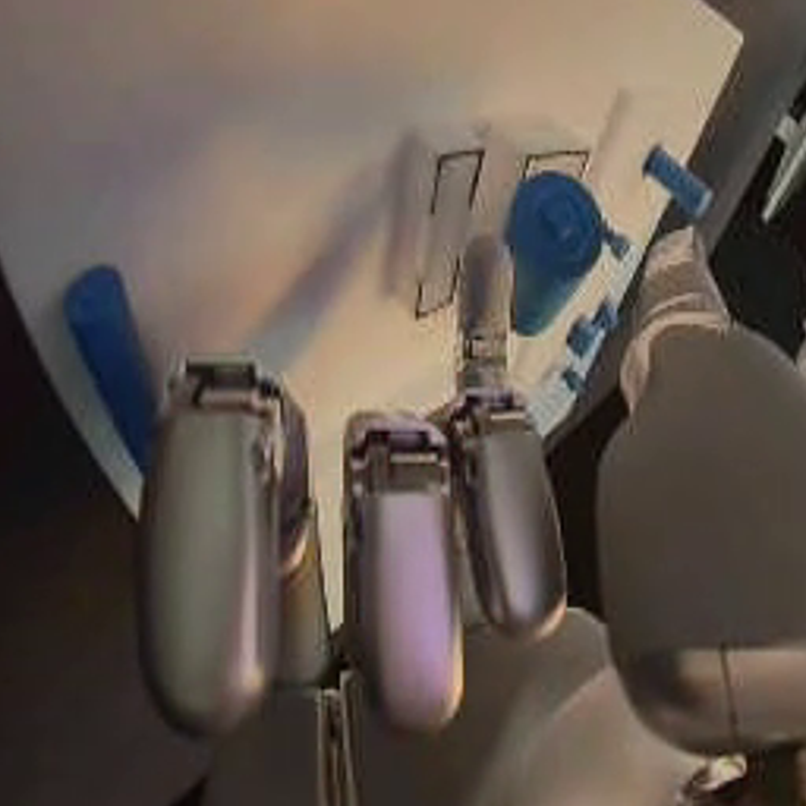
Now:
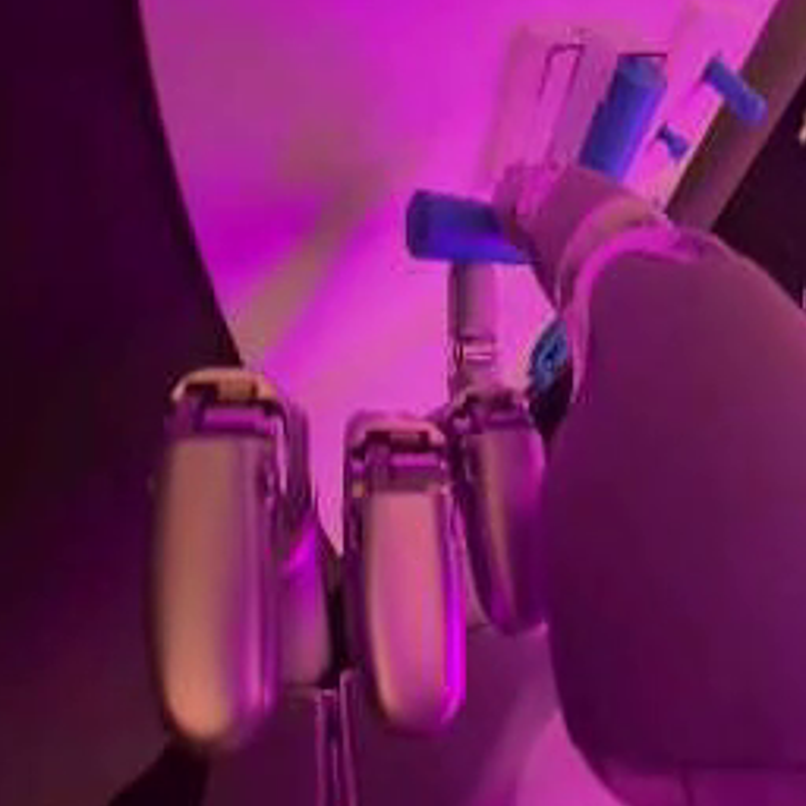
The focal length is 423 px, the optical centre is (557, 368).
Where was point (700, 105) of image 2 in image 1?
[645, 200]
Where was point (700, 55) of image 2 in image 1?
[639, 147]
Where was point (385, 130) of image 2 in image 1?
[255, 260]
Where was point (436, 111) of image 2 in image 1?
[314, 235]
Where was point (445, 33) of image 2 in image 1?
[315, 148]
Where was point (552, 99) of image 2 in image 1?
[451, 212]
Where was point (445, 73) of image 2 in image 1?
[320, 193]
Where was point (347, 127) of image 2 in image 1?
[209, 260]
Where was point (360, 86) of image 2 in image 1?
[218, 215]
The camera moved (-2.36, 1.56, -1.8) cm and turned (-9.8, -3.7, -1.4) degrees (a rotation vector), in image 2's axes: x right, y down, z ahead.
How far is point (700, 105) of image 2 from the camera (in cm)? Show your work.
In image 1: (645, 200)
Lens distortion: too large to triangulate
Depth ≈ 28.5 cm
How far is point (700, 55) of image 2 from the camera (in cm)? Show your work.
In image 1: (639, 147)
Lens distortion: too large to triangulate
Depth ≈ 22.4 cm
